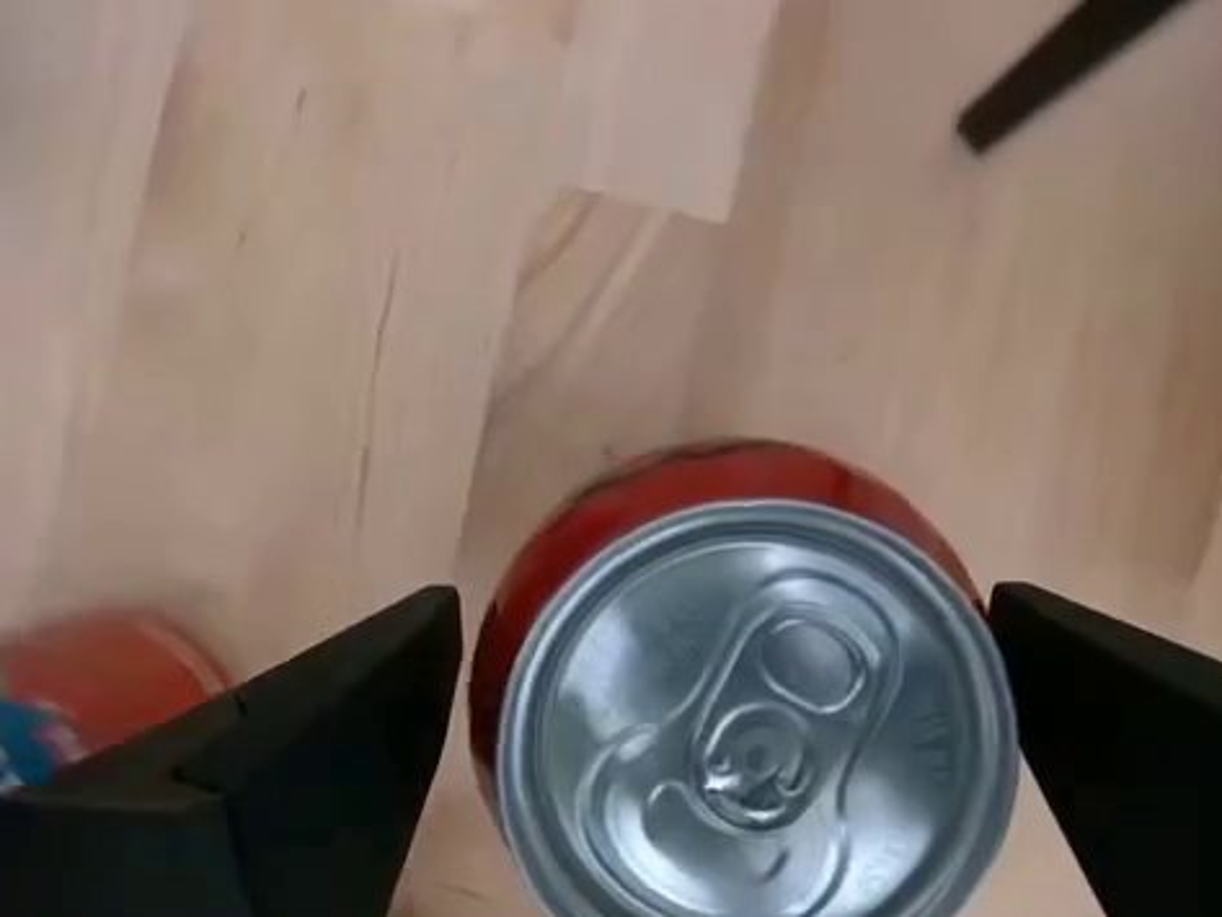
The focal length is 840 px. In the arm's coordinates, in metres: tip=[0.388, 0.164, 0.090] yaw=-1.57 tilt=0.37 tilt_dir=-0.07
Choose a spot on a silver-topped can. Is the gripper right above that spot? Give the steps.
Silver-topped can: pixel (745, 737)
Where the gripper would land: (735, 613)
Gap right in the picture ≈ -0.001 m
Gap up in the picture ≈ -0.010 m
Picture right, in the arm's axes = (cos(yaw), sin(yaw)) = (cos(-1.57), sin(-1.57)) = (0.001, -1.000)
Picture up, in the arm's axes = (-sin(yaw), cos(yaw)) = (1.000, 0.001)
Move = gap right * picture right + gap up * picture up = -0.001 * (0.001, -1.000) + (-0.010) * (1.000, 0.001) = (-0.010, 0.001) m
Target = tip + move = (0.388, 0.164) + (-0.010, 0.001) = (0.378, 0.165) m
Length of the move = sqrt((-0.010)^2 + 0.001^2) = 0.010 m
Lined up (within 0.02 m)? 0.010 < 0.02, so yes
